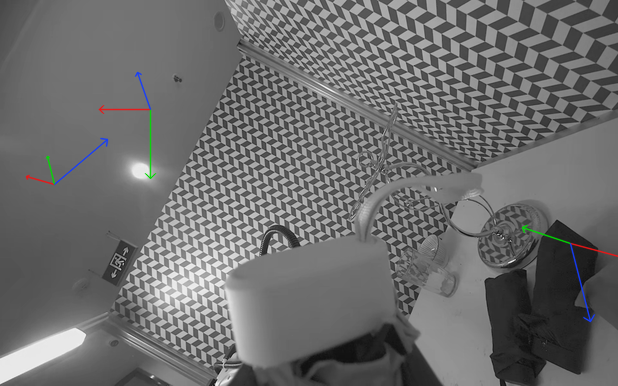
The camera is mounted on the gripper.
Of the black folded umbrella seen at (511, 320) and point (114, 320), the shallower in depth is the black folded umbrella seen at (511, 320).
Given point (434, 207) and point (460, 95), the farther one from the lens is point (434, 207).
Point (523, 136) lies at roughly 53.4 centimeters from the camera.
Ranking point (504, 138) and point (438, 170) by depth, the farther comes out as point (438, 170).
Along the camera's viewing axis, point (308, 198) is 73.9 centimeters out.
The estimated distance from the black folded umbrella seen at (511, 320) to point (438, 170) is 50.3 centimeters.
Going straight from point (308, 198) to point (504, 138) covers 57.4 centimeters.
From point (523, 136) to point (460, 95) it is 18.6 centimeters.
